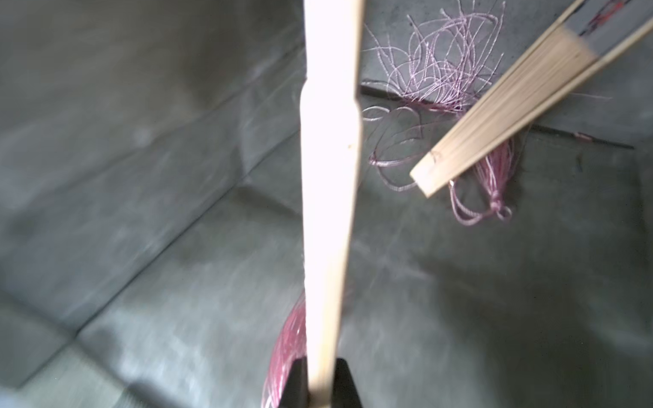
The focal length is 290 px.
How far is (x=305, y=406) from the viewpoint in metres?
0.07

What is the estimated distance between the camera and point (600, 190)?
0.646ft

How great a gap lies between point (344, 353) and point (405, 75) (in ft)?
0.73

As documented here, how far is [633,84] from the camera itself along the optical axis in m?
0.20

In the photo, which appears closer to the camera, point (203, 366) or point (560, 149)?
point (203, 366)

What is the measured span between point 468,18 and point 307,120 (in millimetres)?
255

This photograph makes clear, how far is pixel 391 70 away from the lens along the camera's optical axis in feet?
0.89

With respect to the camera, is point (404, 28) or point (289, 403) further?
point (404, 28)

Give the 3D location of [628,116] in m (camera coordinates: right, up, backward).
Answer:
(0.202, 0.054, -0.198)

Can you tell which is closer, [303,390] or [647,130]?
[303,390]

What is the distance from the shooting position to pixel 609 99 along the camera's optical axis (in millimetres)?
204

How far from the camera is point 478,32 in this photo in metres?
0.24

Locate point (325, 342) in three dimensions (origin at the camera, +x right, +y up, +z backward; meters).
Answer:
(0.000, -0.034, -0.076)

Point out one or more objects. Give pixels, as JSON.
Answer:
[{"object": "held fan", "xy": [330, 181]}, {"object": "pink tassel", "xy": [286, 361]}]

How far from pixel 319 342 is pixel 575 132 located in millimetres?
237

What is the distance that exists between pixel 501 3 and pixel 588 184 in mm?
142

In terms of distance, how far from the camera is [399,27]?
265 mm

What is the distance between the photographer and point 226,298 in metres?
0.17
